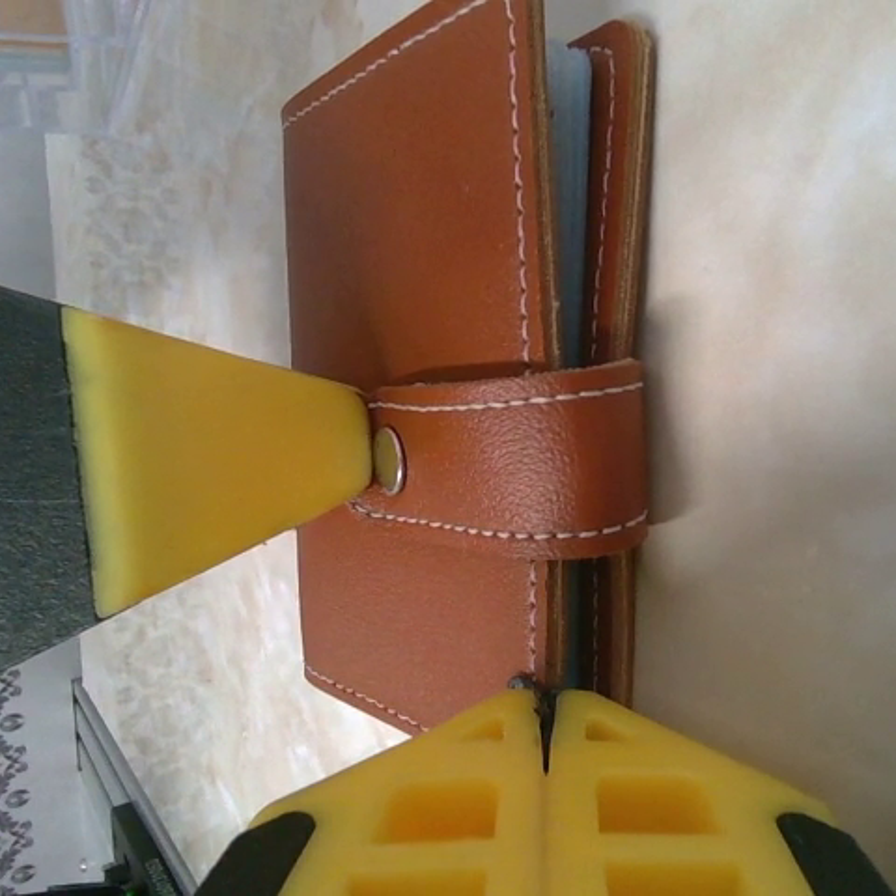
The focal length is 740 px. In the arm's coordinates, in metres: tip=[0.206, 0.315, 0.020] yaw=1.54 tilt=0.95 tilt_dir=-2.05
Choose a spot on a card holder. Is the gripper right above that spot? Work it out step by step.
Card holder: pixel (424, 262)
Where the gripper would land: (617, 708)
Error right in the picture ≈ -0.018 m
Error up in the picture ≈ 0.060 m
Picture right, in the arm's axes = (cos(yaw), sin(yaw)) = (cos(1.54), sin(1.54)) = (0.031, 1.000)
Picture up, in the arm's axes = (-sin(yaw), cos(yaw)) = (-1.000, 0.031)
Move = error right * picture right + error up * picture up = -0.018 * (0.031, 1.000) + 0.060 * (-1.000, 0.031) = (-0.061, -0.016) m
New position = tip + move = (0.206, 0.315) + (-0.061, -0.016) = (0.145, 0.299) m
Length of the move = sqrt((-0.061)^2 + (-0.016)^2) = 0.063 m
Lined up (within 0.02 m)? 0.063 >= 0.02, so no
